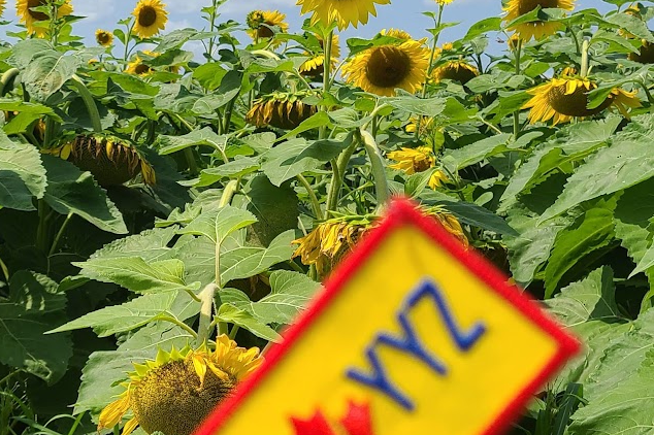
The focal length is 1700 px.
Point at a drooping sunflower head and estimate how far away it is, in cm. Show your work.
Position in the image: (178, 389)
Edges: (101, 430), (258, 350)
Apparent size = √((258 - 101)² + (430 - 350)²) = 176 px
Physical size ≈ 17.0 cm
Distance from the camera = focal length · physical size / apparent size = 1700 · 17.0 / 176 = 164.2 cm
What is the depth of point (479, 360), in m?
0.741
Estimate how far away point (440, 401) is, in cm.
74.7
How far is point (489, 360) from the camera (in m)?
0.739
